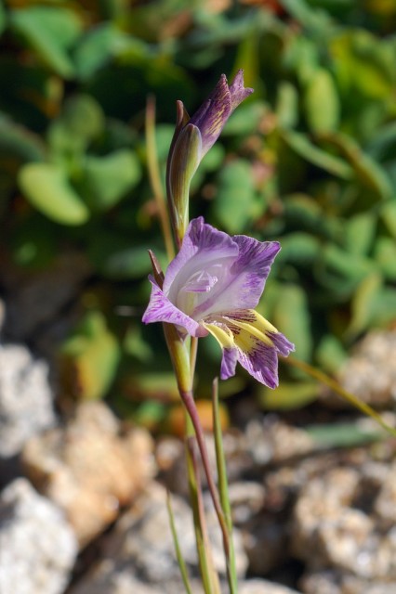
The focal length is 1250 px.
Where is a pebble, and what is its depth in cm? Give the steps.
Position in the image: (152, 548)
Edges: (72, 589), (236, 532)
Apparent size = sqrt((236 - 72)^2 + (589 - 532)^2) = 174 px
True size ≈ 7.9 cm
Distance = focal length * true size / apparent size = 1250 * 7.9 / 174 = 56.8 cm
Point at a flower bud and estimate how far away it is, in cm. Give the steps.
Position in the image: (198, 143)
Edges: (178, 243), (239, 71)
Apparent size = sqrt((239 - 178)^2 + (243 - 71)^2) = 182 px
True size ≈ 5.3 cm
Distance = focal length * true size / apparent size = 1250 * 5.3 / 182 = 36.4 cm
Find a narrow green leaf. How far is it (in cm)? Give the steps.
Position in the image: (223, 486)
Edges: (214, 380), (234, 592)
Apparent size = sqrt((234 - 214)^2 + (592 - 380)^2) = 213 px
True size ≈ 6.7 cm
Distance = focal length * true size / apparent size = 1250 * 6.7 / 213 = 39.3 cm
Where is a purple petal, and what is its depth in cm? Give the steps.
Position in the image: (198, 257)
Edges: (165, 293), (221, 232)
Apparent size = sqrt((221 - 165)^2 + (293 - 232)^2) = 83 px
True size ≈ 2.4 cm
Distance = focal length * true size / apparent size = 1250 * 2.4 / 83 = 36.1 cm
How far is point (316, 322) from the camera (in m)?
0.667
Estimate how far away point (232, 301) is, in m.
0.368
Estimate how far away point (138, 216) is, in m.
0.638
